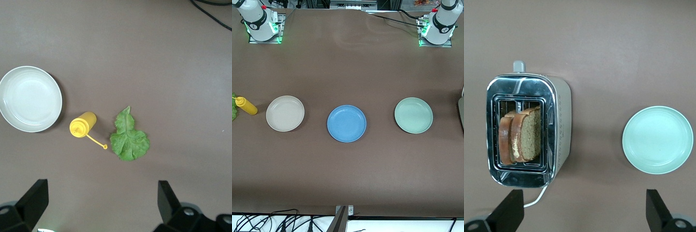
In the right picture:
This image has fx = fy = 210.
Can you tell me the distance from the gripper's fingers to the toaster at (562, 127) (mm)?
327

